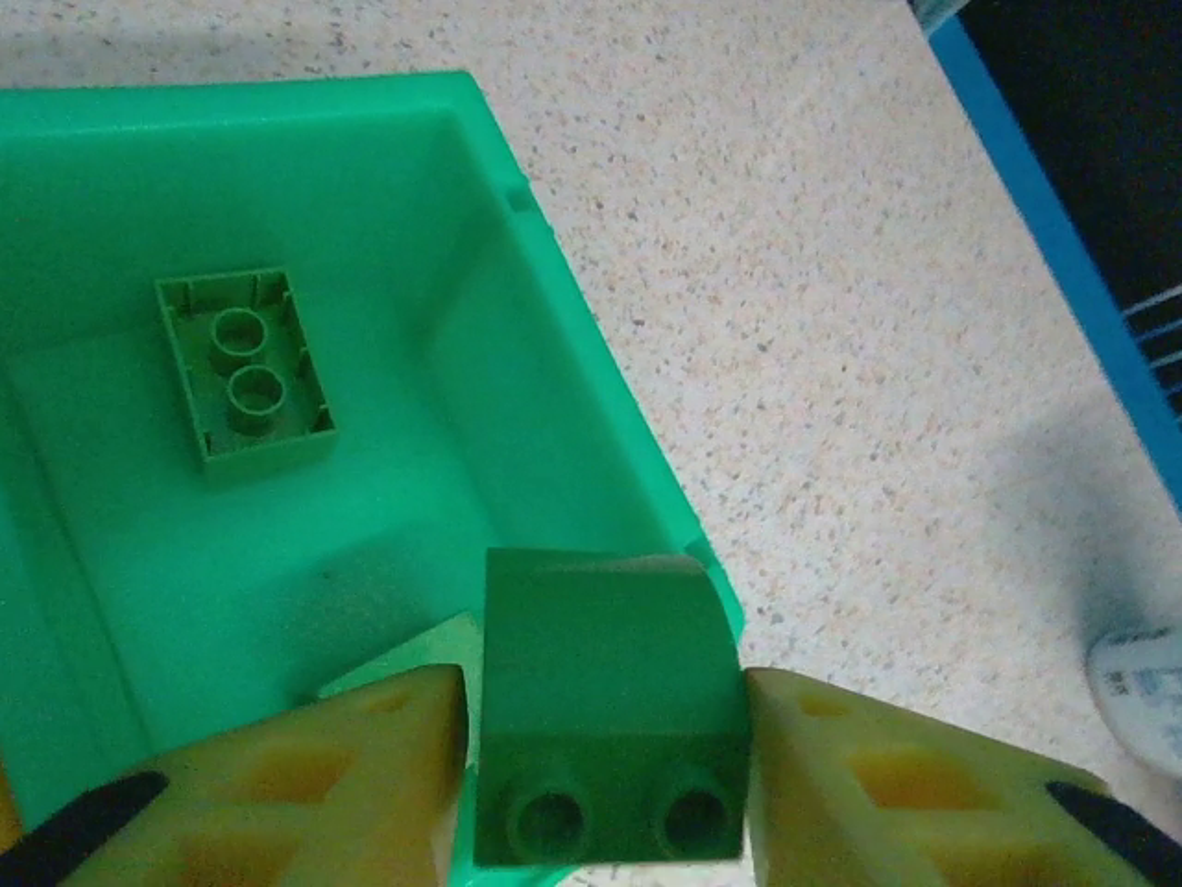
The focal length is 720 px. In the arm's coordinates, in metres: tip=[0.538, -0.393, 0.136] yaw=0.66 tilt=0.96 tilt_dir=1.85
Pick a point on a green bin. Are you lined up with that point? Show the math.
Green bin: at (554, 333)
Spot straight below the gripper: (600, 706)
Error right in the image ≈ 0.009 m (measured in the arm's xy plane; from this camera angle, the point appears left of the landing spot)
Error up in the image ≈ 0.078 m
Image right, in the arm's axes = (cos(yaw), sin(yaw)) = (cos(0.66), sin(0.66)) = (0.790, 0.613)
Image up, in the arm's axes = (-sin(yaw), cos(yaw)) = (-0.613, 0.790)
Move = error right × image right + error up × image up = 0.009 × (0.790, 0.613) + 0.078 × (-0.613, 0.790) = (-0.041, 0.067) m
Goal = tip + move = (0.538, -0.393) + (-0.041, 0.067) = (0.497, -0.326) m
Distance to move = √((-0.041)² + 0.067²) = 0.079 m
Lined up (within 0.02 m)? 0.079 ≥ 0.02, so no
